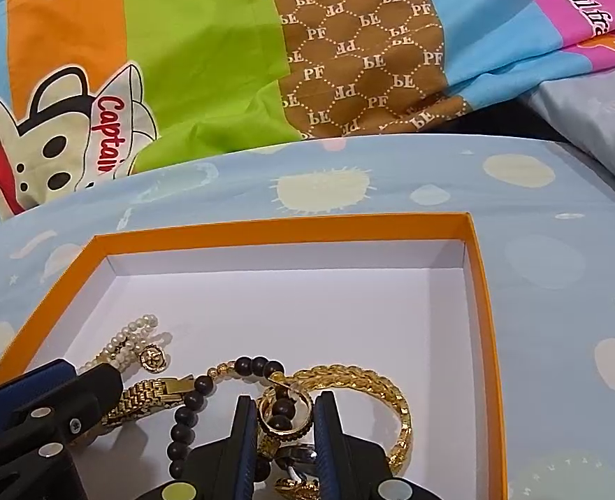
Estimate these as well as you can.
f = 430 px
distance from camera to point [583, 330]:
15.7 centimetres
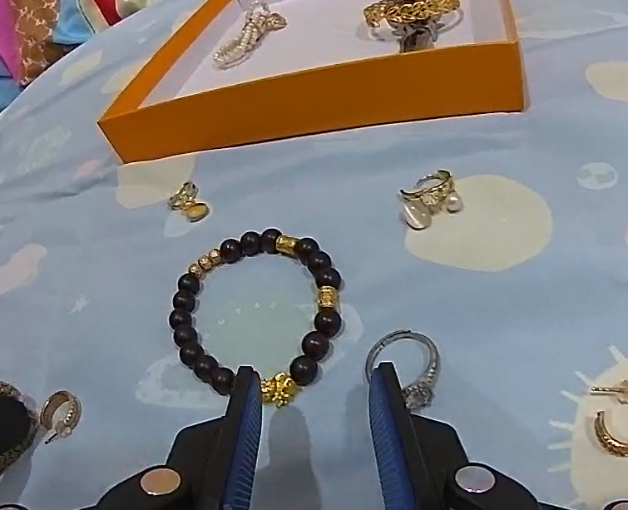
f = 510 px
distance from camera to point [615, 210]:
14.4 centimetres
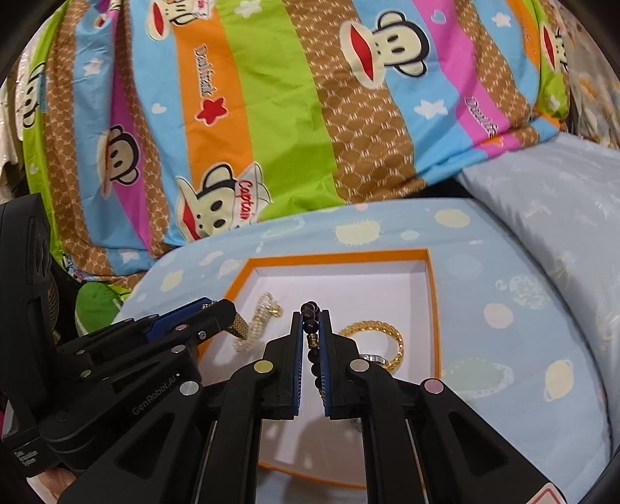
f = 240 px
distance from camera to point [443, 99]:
32.7 centimetres
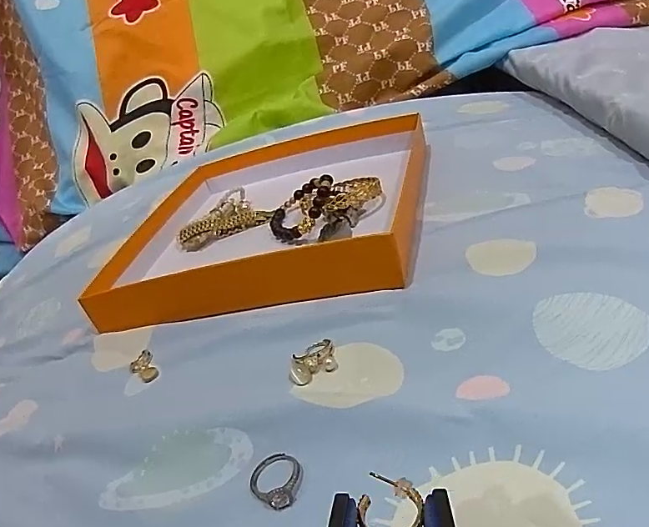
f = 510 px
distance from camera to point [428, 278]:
25.6 centimetres
